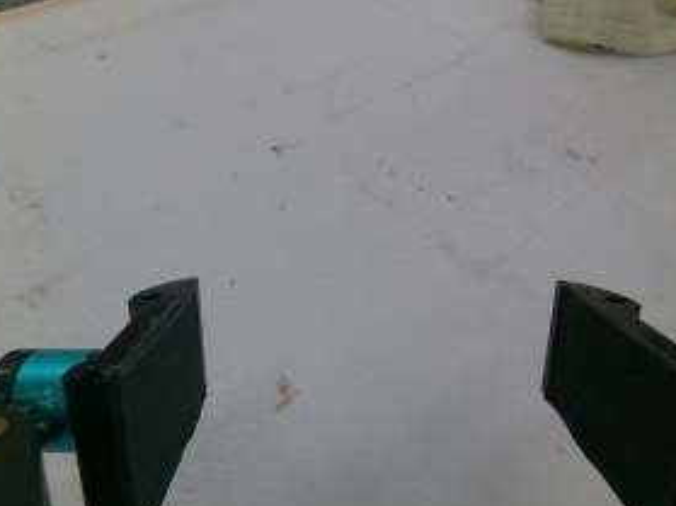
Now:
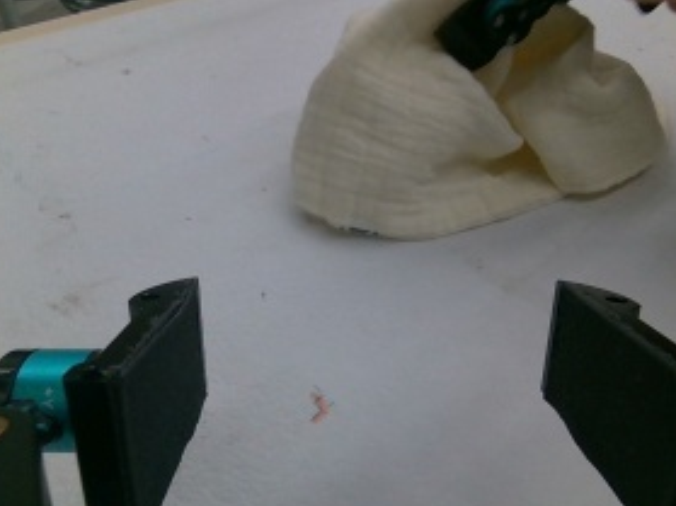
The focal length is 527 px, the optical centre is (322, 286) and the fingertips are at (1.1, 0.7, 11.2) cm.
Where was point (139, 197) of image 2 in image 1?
[111, 185]
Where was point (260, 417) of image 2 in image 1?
[224, 407]
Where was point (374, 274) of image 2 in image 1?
[345, 261]
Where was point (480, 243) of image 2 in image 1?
[454, 227]
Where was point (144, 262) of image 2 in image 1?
[113, 252]
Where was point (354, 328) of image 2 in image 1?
[323, 315]
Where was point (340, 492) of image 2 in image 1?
[303, 482]
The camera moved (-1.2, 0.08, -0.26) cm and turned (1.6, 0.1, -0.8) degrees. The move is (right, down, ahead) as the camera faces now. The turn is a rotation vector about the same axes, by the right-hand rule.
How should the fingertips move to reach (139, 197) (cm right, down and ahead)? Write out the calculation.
In image 1: (111, 185)
Lens distortion: small
With the camera's turn undone = (111, 185) rotated by (-1.6, -0.1, 0.8) degrees = (112, 197)
Disparity in x = 112 - 139 = -27 px
Pixels from centre = 112 - 322 = -210 px
Depth = (focal length * move right - pixels from centre * move ahead) / disparity = (527 * (-1.2) - (-210) * (-0.26)) / (-27) = (-632.4 - 54.6) / (-27) = -687 / (-27) = 25.4 cm
Right of the camera = (x - centre x) * depth / focal length = (139 - 322) * 25.4 / 527 = -8.8 cm
Down from the camera = (y - centre y) * depth / focal length = (197 - 286) * 25.4 / 527 = -4.3 cm
Offset = (right, down, depth) - fingertips = (-8.8, -4.3, 25.4) - (1.1, 0.7, 11.2) = (-9.9, -5.0, 14.2) cm
Between the fingers? no
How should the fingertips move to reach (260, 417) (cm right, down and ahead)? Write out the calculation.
In image 1: (224, 407)
Lens distortion: small
With the camera's turn undone = (224, 407) rotated by (-1.6, -0.1, 0.8) degrees = (221, 421)
Disparity in x = 221 - 260 = -39 px
Pixels from centre = 221 - 322 = -101 px
Depth = (focal length * move right - pixels from centre * move ahead) / disparity = (527 * (-1.2) - (-101) * (-0.26)) / (-39) = (-632.4 - 26.26) / (-39) = -658.66 / (-39) = 16.9 cm
Right of the camera = (x - centre x) * depth / focal length = (260 - 322) * 16.9 / 527 = -2.0 cm
Down from the camera = (y - centre y) * depth / focal length = (417 - 286) * 16.9 / 527 = 4.2 cm
Offset = (right, down, depth) - fingertips = (-2.0, 4.2, 16.9) - (1.1, 0.7, 11.2) = (-3.1, 3.5, 5.7) cm
Between the fingers? no
